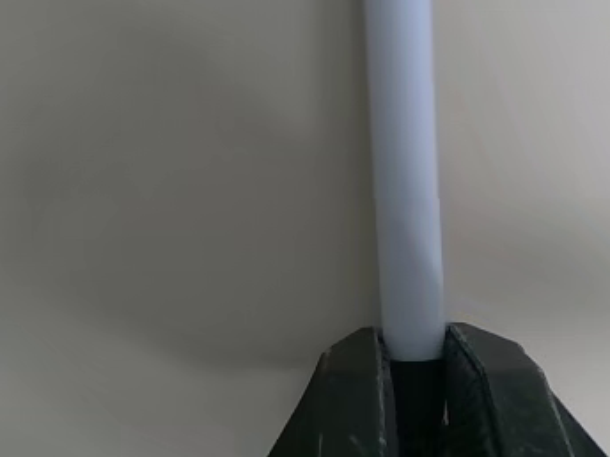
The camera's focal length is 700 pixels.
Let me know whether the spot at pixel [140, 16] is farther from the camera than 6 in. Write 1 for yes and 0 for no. 0
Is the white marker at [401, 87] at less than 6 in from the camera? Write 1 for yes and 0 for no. 1
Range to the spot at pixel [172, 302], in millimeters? The camera is 94 mm from the spot at pixel [172, 302].
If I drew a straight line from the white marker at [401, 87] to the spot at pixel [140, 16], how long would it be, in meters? Roughly 0.034 m.
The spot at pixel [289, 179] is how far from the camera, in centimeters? 9.3 cm from the camera.
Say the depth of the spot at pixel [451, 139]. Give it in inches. 3.7 in, roughly.
